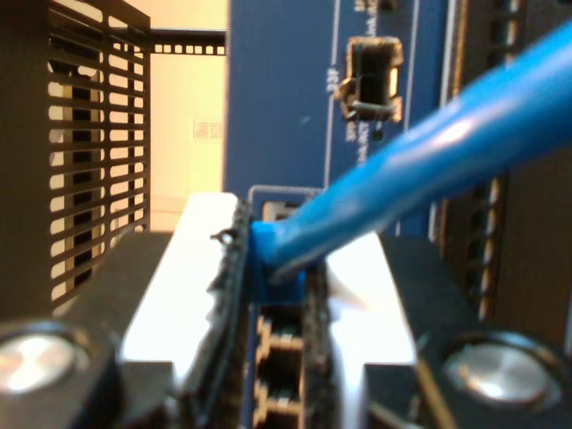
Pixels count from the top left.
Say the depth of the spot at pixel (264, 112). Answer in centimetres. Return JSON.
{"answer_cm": 12.2}
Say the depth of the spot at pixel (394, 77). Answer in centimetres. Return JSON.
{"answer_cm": 11.9}
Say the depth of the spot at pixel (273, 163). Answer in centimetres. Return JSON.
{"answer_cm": 12.3}
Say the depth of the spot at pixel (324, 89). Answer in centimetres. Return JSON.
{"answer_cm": 12.1}
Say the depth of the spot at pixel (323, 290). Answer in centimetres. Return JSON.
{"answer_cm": 7.8}
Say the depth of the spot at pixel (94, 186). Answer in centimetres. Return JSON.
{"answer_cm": 42.3}
